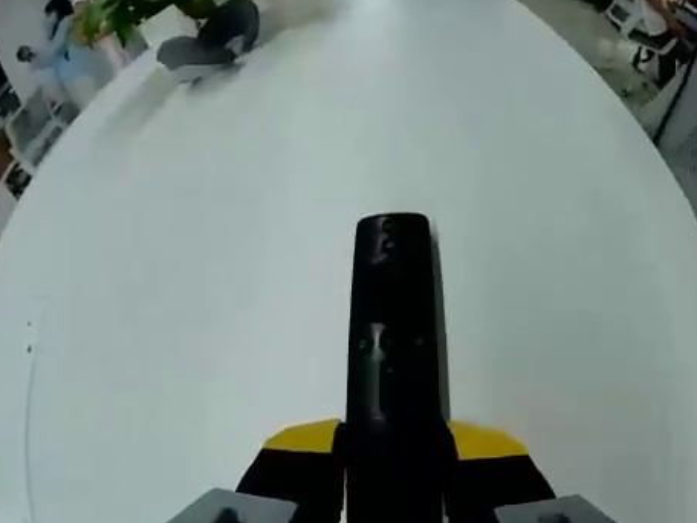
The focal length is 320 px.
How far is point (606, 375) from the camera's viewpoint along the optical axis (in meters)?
0.108

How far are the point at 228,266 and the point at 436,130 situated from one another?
0.166m

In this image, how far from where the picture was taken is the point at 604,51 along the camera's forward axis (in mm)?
1786

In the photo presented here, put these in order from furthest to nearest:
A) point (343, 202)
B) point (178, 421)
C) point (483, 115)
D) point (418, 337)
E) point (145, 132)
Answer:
point (145, 132) > point (483, 115) > point (343, 202) > point (178, 421) > point (418, 337)

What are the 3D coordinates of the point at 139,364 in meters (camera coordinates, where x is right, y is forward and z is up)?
(-0.134, 0.166, -0.063)

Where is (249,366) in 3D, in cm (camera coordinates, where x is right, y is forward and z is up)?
(-5.1, 15.2, -5.2)

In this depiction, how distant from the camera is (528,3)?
236.5 cm

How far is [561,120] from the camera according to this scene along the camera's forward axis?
197mm

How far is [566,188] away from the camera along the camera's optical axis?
16.4 centimetres

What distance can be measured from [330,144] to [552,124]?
0.171m

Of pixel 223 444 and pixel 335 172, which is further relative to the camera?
pixel 335 172

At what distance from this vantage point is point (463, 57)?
10.53 inches

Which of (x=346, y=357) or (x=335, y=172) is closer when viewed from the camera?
(x=346, y=357)

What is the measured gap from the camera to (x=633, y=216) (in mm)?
143

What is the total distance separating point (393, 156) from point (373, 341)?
5.12 inches

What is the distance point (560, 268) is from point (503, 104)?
5.96 inches

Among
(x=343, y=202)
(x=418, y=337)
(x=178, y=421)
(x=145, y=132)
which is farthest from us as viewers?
(x=145, y=132)

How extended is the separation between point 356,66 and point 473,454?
0.331m

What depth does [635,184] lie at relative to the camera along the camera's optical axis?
0.154 metres

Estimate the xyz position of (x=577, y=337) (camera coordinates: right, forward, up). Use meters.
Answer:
(0.107, 0.122, -0.036)

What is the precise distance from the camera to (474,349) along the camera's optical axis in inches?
5.22

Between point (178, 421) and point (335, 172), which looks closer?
point (178, 421)

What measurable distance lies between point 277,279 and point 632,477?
211 mm
